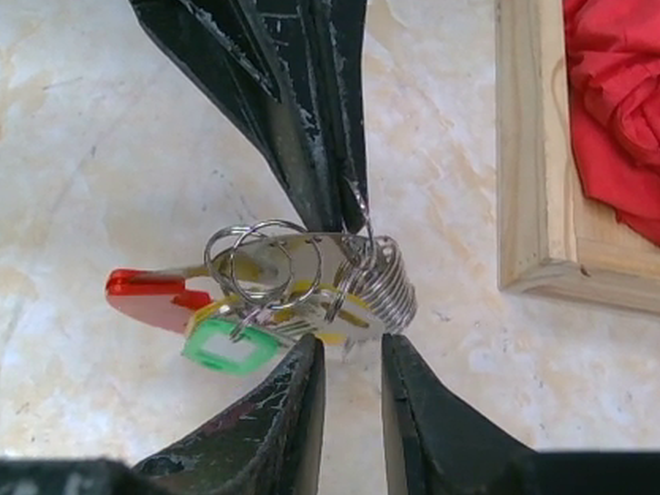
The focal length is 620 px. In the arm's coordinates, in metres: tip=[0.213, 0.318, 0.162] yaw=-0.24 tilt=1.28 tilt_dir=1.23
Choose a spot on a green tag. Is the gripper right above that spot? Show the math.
Green tag: at (239, 351)
Where the gripper would land: (258, 428)
Error right in the image ≈ -0.024 m
Error up in the image ≈ 0.005 m
Image right, in the arm's axes = (cos(yaw), sin(yaw)) = (cos(-0.24), sin(-0.24)) = (0.971, -0.238)
Image up, in the arm's axes = (-sin(yaw), cos(yaw)) = (0.238, 0.971)
Move = error right * image right + error up * image up = -0.024 * (0.971, -0.238) + 0.005 * (0.238, 0.971) = (-0.022, 0.011) m
Goal = tip + move = (0.213, 0.318) + (-0.022, 0.011) = (0.191, 0.329) m
Distance to move = sqrt((-0.022)^2 + 0.011^2) = 0.025 m
Lined up (within 0.02 m)? 0.025 >= 0.02, so no
